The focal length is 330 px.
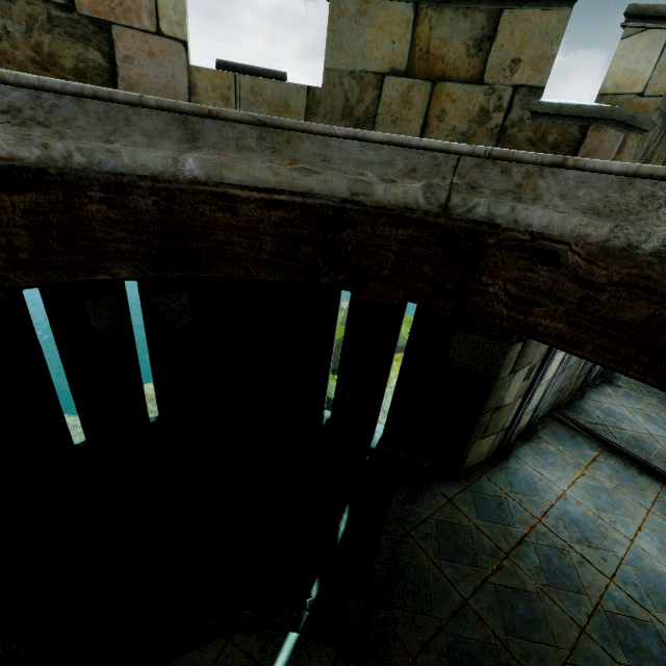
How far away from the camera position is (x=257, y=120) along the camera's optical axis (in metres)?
1.30

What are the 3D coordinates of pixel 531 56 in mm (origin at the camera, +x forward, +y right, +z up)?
(3062, 1823, 2541)

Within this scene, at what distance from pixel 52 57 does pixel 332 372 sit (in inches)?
628

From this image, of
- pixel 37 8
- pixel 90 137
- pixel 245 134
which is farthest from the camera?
pixel 37 8

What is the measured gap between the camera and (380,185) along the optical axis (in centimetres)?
134

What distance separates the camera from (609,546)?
4.77 m

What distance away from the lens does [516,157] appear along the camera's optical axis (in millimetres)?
1248

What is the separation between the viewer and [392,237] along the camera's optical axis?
1457 mm

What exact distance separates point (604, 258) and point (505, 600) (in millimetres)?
4618

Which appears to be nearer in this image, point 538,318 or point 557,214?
point 557,214

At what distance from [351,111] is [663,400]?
10.4m

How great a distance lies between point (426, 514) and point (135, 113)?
5.42m

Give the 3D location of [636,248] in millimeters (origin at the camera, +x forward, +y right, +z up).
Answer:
(1061, 966, 270)

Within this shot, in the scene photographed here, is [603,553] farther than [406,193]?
Yes

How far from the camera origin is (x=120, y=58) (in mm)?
3039

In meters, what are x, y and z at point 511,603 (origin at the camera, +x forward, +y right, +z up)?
(3.98, 2.13, -3.23)

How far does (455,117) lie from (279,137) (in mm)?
2939

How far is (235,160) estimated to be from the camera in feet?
4.34

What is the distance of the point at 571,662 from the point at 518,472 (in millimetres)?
2543

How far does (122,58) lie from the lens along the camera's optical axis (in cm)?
304

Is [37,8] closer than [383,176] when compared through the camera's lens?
No

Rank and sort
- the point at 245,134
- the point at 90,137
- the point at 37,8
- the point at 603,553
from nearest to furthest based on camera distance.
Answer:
the point at 90,137 → the point at 245,134 → the point at 37,8 → the point at 603,553

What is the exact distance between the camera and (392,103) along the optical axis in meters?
3.52
